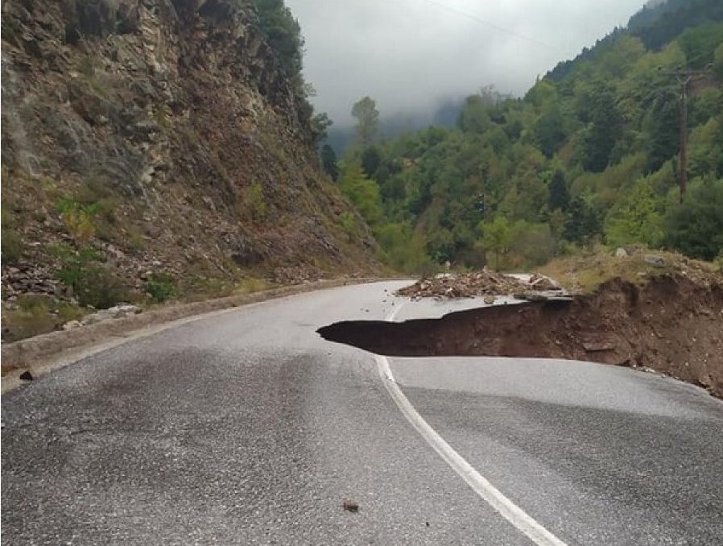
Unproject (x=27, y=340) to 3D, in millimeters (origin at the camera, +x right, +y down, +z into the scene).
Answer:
(-4580, 923, 8008)

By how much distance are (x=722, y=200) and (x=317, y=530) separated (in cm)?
3375

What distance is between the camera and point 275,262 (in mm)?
28516

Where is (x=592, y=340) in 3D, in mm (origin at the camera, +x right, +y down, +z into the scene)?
(6628, 1932, 16766)

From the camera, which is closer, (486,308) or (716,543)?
(716,543)

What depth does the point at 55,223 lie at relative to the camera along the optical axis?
14.1 m

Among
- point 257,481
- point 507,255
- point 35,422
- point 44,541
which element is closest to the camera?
point 44,541

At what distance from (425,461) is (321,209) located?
38375 millimetres

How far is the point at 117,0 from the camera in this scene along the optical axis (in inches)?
1005

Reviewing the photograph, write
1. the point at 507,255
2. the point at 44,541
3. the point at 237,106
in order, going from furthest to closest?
the point at 507,255 → the point at 237,106 → the point at 44,541

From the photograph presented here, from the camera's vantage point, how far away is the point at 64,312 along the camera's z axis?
10.5m

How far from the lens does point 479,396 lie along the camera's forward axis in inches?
293

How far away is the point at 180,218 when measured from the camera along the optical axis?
2220cm

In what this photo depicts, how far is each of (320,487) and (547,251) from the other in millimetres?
69350

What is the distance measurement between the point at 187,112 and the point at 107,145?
9.70m

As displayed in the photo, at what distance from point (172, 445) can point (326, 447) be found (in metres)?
1.27

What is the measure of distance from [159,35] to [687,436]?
2900 centimetres

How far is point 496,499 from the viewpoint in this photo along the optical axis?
13.5 feet

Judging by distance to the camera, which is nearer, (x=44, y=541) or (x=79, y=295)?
(x=44, y=541)

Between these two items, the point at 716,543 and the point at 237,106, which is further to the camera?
the point at 237,106

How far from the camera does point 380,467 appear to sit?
463 centimetres

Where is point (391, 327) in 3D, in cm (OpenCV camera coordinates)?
(70, 126, 1358)

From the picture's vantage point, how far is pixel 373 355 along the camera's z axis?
395 inches
